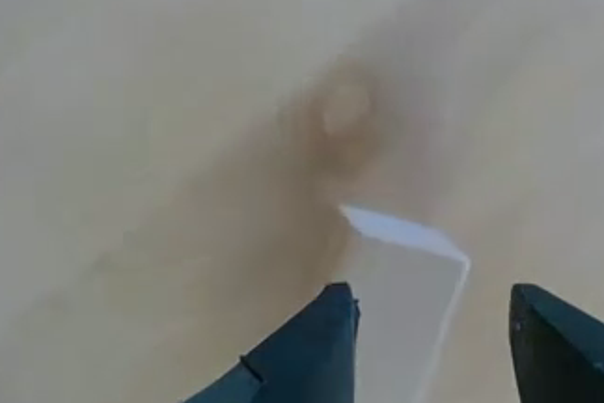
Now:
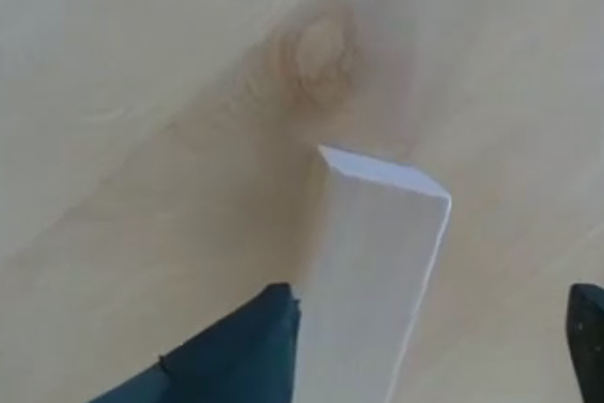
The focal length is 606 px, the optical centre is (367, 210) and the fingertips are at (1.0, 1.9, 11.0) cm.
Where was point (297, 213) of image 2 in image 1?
[317, 268]
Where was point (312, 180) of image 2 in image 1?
[333, 237]
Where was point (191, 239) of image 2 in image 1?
[213, 289]
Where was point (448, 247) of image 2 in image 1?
[464, 307]
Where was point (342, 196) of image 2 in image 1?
[362, 256]
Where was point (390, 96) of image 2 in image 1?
[410, 159]
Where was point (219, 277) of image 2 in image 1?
[238, 327]
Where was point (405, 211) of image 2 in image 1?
[423, 272]
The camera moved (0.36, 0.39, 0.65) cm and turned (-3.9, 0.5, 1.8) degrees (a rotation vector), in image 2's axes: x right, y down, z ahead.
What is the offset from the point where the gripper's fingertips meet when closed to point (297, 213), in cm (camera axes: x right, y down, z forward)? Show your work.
In image 1: (317, 268)
Lens distortion: small
With the camera's turn undone = (317, 268) rotated by (3.9, -0.5, -1.8) degrees = (313, 228)
Parallax in x = 313 - 297 = 16 px
Pixels from centre = 313 - 367 = -54 px
Depth = (focal length * move right - pixels from centre * move ahead) / parallax = (606 * 0.36 - (-54) * 0.65) / 16 = (218.16 - (-35.1)) / 16 = 253.26 / 16 = 15.8 cm
Right of the camera = (x - centre x) * depth / focal length = (297 - 367) * 15.8 / 606 = -1.8 cm
Down from the camera = (y - centre y) * depth / focal length = (213 - 210) * 15.8 / 606 = 0.1 cm
From the fingertips = (right, down, depth) - fingertips = (-1.8, 0.1, 15.8) - (1.0, 1.9, 11.0) = (-2.8, -1.8, 4.8) cm
Between the fingers? no
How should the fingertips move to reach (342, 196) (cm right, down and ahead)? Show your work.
In image 1: (362, 256)
Lens distortion: small
With the camera's turn undone = (362, 256) rotated by (3.9, -0.5, -1.8) degrees = (358, 215)
Parallax in y = 215 - 196 = 19 px
Pixels from centre = 215 - 210 = 5 px
Depth = (focal length * move down - pixels from centre * move ahead) / parallax = (606 * 0.39 - 5 * 0.65) / 19 = (236.34 - 3.25) / 19 = 233.09 / 19 = 12.3 cm
Right of the camera = (x - centre x) * depth / focal length = (342 - 367) * 12.3 / 606 = -0.5 cm
Down from the camera = (y - centre y) * depth / focal length = (196 - 210) * 12.3 / 606 = -0.3 cm
From the fingertips = (right, down, depth) - fingertips = (-0.5, -0.3, 12.3) - (1.0, 1.9, 11.0) = (-1.5, -2.2, 1.3) cm
Between the fingers? no
